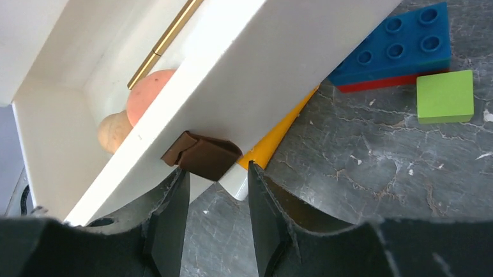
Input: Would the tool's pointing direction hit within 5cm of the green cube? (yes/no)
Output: no
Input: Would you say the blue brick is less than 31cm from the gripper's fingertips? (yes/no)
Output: yes
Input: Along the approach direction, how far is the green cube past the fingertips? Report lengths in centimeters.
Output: 3.6cm
